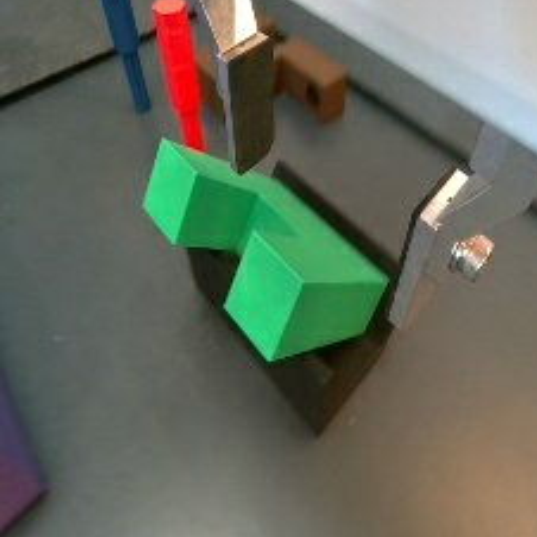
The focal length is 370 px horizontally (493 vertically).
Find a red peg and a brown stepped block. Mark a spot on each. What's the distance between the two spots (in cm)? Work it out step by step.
Red peg: at (169, 13), depth ≈ 24.3 cm
Brown stepped block: at (312, 77), depth ≈ 34.1 cm
Gap in the image plane ≈ 9.9 cm
Depth gap = 34.1 - 24.3 = 9.8 cm
Straight-line distance = √(gap in the image plane² + depth gap²) = √(9.9² + 9.8²) = 13.9 cm
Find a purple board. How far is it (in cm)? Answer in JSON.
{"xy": [22, 483], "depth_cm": 18.1}
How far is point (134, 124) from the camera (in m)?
0.355
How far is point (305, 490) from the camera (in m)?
0.199
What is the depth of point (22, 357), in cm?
23.4
